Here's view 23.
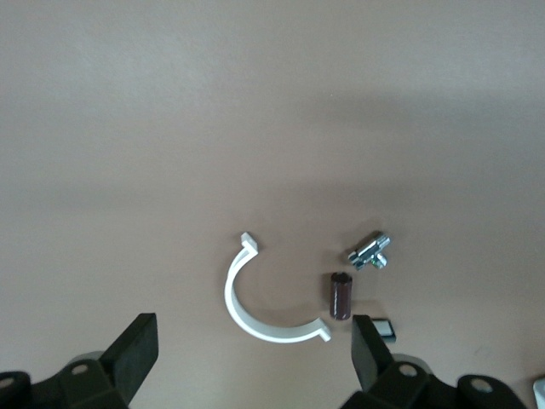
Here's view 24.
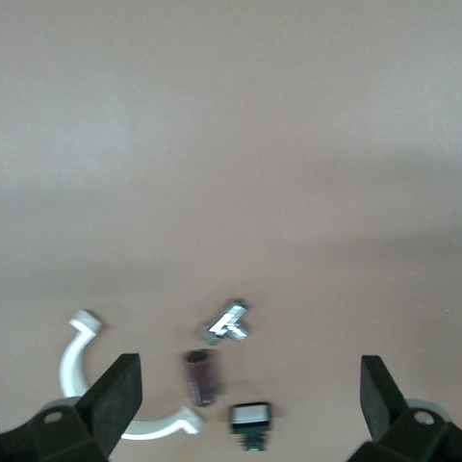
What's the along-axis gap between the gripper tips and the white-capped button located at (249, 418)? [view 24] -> Approximately 268 mm
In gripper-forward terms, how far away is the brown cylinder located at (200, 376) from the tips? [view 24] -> Approximately 258 mm
